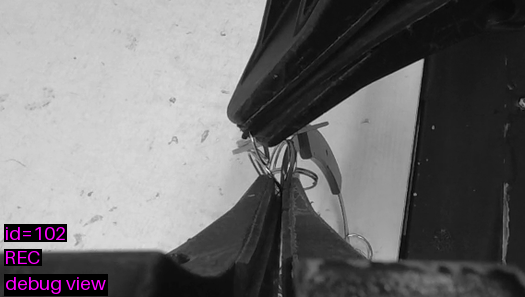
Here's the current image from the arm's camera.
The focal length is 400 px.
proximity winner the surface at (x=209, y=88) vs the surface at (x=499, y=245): the surface at (x=499, y=245)
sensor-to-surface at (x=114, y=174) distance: 307 mm
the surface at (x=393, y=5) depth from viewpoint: 100 mm
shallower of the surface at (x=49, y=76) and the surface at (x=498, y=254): the surface at (x=498, y=254)
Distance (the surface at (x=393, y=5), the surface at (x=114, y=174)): 258 mm
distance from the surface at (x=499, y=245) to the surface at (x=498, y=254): 7 mm
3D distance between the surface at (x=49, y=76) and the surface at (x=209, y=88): 141 mm
